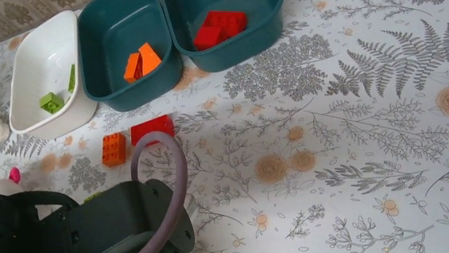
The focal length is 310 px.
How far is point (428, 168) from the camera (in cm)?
32.6
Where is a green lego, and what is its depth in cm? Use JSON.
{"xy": [50, 102], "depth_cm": 58.0}
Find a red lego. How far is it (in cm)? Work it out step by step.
Location: (209, 36)
Edges: (194, 43), (222, 28)
Span in the image = sqrt((222 - 194)**2 + (43 - 28)**2) = 32 px
Real span ~ 4.7 cm
Distance from the camera = focal length * real span / span in the image = 310 * 4.7 / 32 = 45.5 cm
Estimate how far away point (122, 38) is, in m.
0.60
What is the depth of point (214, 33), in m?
0.47
